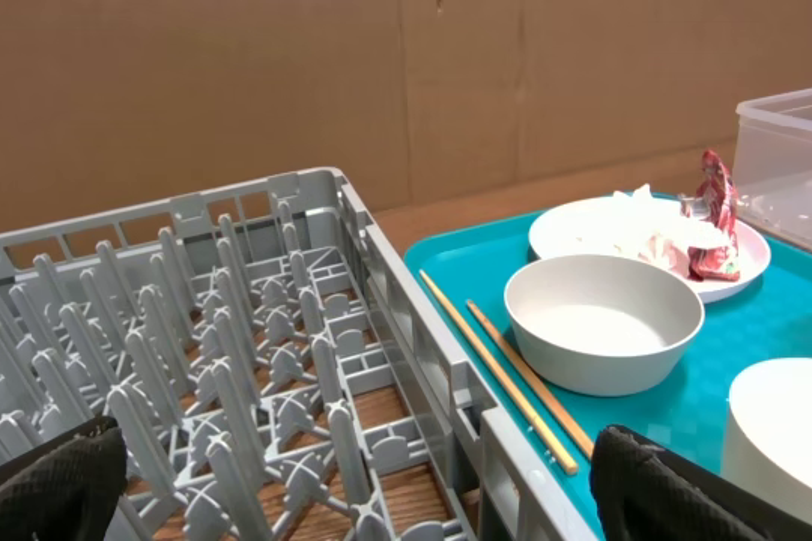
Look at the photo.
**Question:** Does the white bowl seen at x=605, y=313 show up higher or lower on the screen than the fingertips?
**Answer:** higher

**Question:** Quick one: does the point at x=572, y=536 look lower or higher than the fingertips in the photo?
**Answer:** lower

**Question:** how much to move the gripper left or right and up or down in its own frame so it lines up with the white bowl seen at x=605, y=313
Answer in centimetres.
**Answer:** 18.3 right / 11.7 down

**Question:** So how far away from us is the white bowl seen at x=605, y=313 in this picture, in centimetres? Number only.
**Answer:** 36.6

